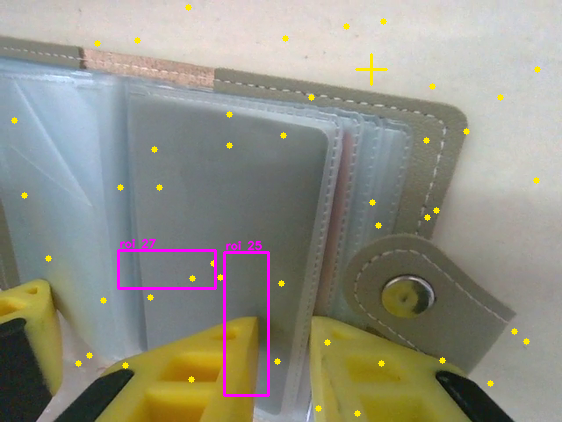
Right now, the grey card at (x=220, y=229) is 3 centimetres from the gripper tips.
